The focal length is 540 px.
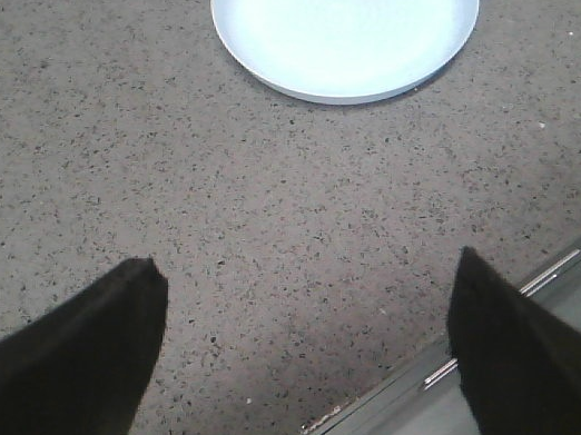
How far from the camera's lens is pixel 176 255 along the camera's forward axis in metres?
0.314

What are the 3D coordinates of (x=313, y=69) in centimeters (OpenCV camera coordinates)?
(1.5, -10.0, 36.1)

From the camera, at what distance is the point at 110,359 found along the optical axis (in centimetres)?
9.5

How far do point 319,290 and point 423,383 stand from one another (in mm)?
69

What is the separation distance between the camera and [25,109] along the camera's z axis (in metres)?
0.368

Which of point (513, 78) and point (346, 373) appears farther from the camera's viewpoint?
point (513, 78)

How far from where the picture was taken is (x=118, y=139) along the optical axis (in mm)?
352

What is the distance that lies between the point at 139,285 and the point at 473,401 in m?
0.067

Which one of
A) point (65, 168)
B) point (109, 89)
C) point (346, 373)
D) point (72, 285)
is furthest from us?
point (109, 89)

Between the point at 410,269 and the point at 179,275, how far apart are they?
12.7 cm

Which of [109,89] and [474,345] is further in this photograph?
[109,89]

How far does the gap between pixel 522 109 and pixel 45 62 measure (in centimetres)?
32.6

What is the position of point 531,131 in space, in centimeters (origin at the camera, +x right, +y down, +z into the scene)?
(14.9, -5.3, 33.1)

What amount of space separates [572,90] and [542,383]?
1.036 ft

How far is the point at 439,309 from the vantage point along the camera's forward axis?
0.289 meters

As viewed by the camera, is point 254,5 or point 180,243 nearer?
point 180,243

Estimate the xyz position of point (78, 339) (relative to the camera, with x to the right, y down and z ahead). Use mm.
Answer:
(-32, 18, 85)

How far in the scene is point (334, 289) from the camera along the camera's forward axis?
298 millimetres

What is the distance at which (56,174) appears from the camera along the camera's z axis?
0.344 meters

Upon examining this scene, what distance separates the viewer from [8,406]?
0.071 m

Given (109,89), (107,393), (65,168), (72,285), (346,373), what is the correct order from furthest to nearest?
(109,89) → (65,168) → (72,285) → (346,373) → (107,393)

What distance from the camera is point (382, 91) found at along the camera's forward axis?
0.337m
